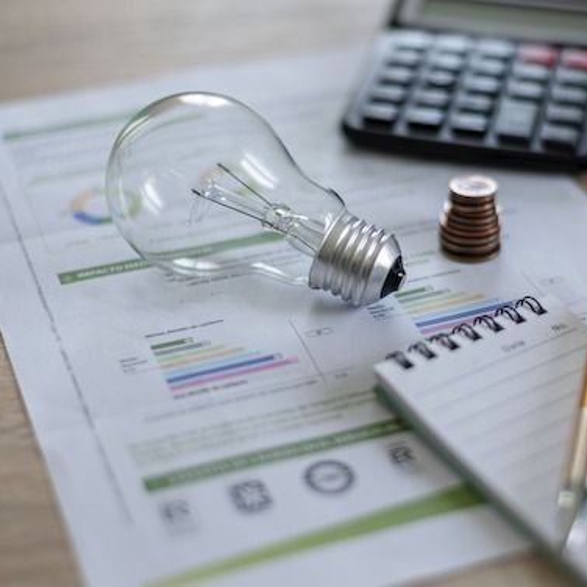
The copper coin at column 470, row 233 — depth in centimetres?
Answer: roughly 65.1 cm
The point at column 63, row 183 — depth in centimetres?
Answer: roughly 69.9 cm
The point at column 2, row 88 — depth in centimetres?
Answer: roughly 76.6 cm
The point at column 567, row 325 — depth in centimetres?
Answer: roughly 60.6 cm
The point at column 430, row 280 — depth in centimetres?
Answer: roughly 64.4 cm
